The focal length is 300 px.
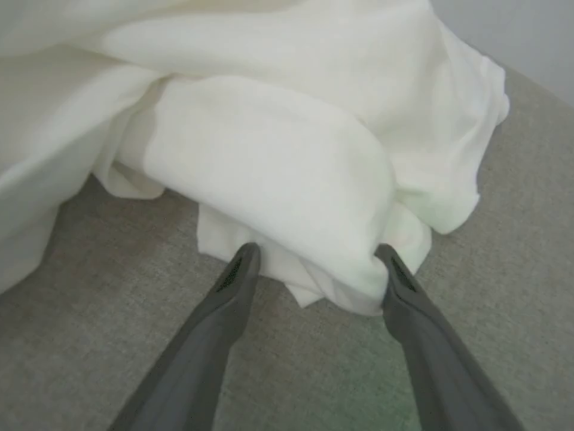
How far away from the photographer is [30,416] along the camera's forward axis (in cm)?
8.8

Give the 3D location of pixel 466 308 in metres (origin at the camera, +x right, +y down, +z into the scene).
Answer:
(0.077, 0.040, 0.118)

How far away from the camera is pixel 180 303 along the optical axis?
4.08 inches

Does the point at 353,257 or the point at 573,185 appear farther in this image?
the point at 573,185

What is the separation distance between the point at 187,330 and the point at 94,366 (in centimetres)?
4.3

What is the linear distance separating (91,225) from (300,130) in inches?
3.26

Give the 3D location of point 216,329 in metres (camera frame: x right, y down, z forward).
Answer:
(-0.018, 0.029, 0.077)

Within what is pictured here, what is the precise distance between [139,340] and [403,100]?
0.13 meters

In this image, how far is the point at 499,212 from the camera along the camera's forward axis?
14.5 cm

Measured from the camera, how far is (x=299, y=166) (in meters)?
0.10

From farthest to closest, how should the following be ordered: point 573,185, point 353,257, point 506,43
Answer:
point 506,43
point 573,185
point 353,257

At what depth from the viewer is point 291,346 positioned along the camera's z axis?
4.09 inches

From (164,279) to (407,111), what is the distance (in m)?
0.11

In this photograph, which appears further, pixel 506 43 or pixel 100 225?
pixel 506 43

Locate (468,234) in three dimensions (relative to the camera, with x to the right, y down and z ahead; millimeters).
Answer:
(88, 9, 134)

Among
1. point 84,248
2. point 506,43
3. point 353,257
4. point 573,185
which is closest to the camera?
point 353,257

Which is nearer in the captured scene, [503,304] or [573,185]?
[503,304]

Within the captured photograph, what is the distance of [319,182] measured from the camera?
0.10 metres

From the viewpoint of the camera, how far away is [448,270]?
125mm

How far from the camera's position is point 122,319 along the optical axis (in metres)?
0.10

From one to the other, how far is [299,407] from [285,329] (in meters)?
0.03

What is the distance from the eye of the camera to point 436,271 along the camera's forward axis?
4.87 inches

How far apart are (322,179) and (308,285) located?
0.04 meters
